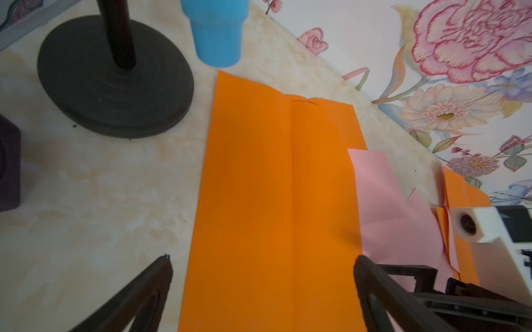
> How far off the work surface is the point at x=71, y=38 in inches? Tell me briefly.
Measured up from the work surface, the point at x=71, y=38 is at 0.8 in.
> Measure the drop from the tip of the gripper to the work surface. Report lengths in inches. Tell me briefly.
The fingertips are 3.3 in off the work surface.
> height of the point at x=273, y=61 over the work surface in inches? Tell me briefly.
Relative to the work surface, the height of the point at x=273, y=61 is 0.0 in.
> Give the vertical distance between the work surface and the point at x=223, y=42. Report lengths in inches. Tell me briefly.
The point at x=223, y=42 is 4.3 in above the work surface.
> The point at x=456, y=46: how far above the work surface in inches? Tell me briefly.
Measured up from the work surface, the point at x=456, y=46 is at 4.9 in.
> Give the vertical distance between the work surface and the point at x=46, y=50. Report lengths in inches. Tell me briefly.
Relative to the work surface, the height of the point at x=46, y=50 is 0.7 in.
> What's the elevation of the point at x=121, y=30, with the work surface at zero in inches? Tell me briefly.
Measured up from the work surface, the point at x=121, y=30 is at 2.1 in.
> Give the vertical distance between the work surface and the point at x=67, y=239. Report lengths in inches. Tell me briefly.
The point at x=67, y=239 is 0.0 in above the work surface.
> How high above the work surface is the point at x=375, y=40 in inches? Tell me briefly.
Relative to the work surface, the height of the point at x=375, y=40 is 2.7 in.
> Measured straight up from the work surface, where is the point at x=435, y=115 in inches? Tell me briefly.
The point at x=435, y=115 is 2.1 in above the work surface.
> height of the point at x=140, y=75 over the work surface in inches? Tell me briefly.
Relative to the work surface, the height of the point at x=140, y=75 is 0.6 in.
